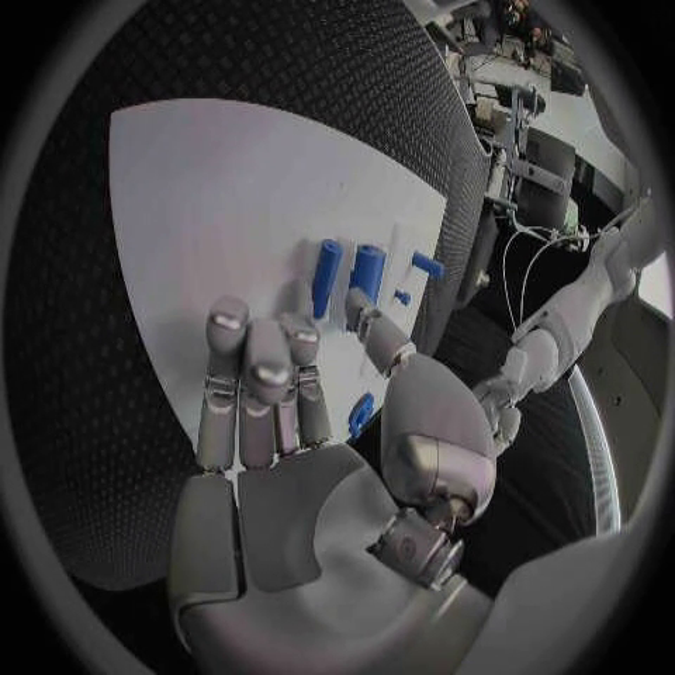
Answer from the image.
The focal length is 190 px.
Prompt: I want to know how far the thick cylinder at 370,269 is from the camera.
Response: 5.5in

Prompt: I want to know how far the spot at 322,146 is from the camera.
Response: 4.0in

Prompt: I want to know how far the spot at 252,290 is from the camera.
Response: 4.5in

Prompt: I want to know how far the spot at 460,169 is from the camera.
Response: 9.9in

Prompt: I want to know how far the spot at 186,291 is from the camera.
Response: 3.3in

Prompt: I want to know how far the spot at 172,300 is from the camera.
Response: 3.2in

